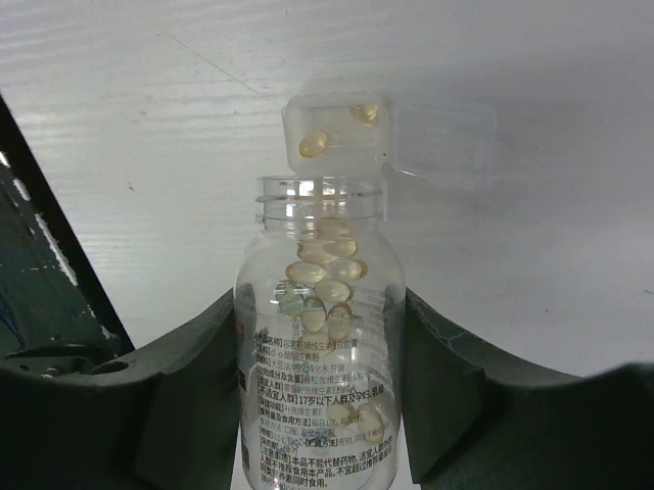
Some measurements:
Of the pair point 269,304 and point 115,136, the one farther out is point 115,136.
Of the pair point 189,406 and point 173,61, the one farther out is point 173,61.
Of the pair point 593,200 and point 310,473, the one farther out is point 593,200.
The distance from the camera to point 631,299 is 205 mm.
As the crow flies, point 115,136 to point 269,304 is 132 mm.
